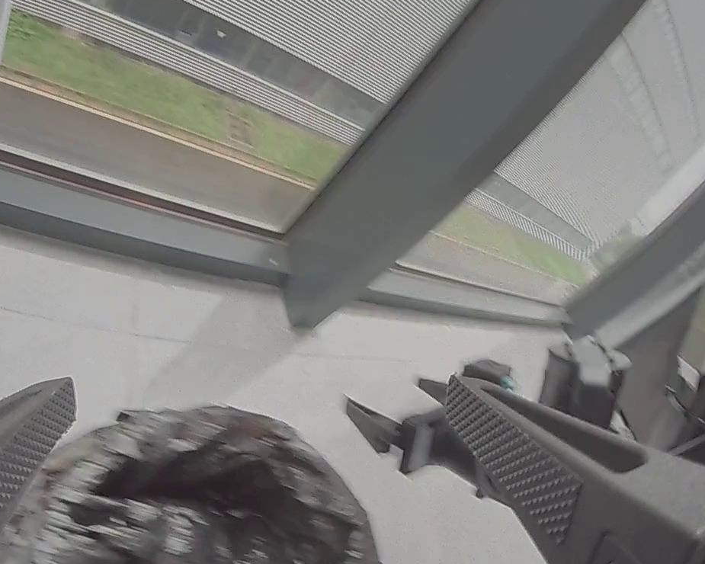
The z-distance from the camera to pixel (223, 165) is 55 cm.
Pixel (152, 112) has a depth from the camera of 44 cm.
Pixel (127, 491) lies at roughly 21 cm from the camera.
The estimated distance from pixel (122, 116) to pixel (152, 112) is 4 cm.
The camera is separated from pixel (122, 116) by 42 cm.
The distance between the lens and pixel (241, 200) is 62 cm.
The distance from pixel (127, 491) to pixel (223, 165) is 46 cm.
